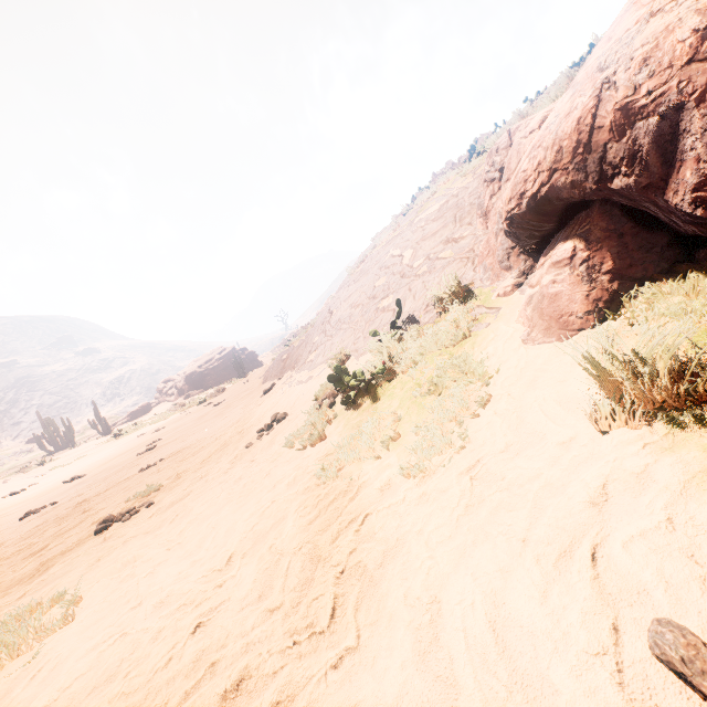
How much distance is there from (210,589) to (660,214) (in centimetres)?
422

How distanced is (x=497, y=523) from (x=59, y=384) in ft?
314

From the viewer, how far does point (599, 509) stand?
159 cm

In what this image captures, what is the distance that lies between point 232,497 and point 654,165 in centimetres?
481

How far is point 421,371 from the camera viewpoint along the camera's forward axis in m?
4.04

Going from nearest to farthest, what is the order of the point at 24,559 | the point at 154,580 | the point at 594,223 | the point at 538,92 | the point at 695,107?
the point at 695,107
the point at 594,223
the point at 154,580
the point at 24,559
the point at 538,92

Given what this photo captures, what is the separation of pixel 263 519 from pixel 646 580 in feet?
9.44

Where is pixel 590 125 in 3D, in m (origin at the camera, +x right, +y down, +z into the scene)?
(1.62, -1.56, 2.42)

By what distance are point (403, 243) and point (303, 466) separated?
6.49 metres

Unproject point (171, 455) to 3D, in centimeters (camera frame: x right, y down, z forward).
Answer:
(-464, 261, 903)

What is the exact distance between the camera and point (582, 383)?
2326 millimetres

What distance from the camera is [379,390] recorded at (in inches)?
174

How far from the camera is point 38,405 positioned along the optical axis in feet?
227

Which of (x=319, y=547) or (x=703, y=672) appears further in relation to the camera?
(x=319, y=547)

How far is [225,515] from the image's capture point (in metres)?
3.76

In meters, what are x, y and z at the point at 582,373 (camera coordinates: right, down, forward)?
(1.56, 0.14, 2.40)

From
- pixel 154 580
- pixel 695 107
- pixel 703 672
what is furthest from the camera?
pixel 154 580

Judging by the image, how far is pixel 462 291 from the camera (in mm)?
4891

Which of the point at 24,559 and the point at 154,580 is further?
the point at 24,559

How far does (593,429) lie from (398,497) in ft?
4.17

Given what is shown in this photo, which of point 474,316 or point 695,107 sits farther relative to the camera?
point 474,316

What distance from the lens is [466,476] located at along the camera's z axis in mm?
2238

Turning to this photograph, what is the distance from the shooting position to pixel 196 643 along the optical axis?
2162 mm
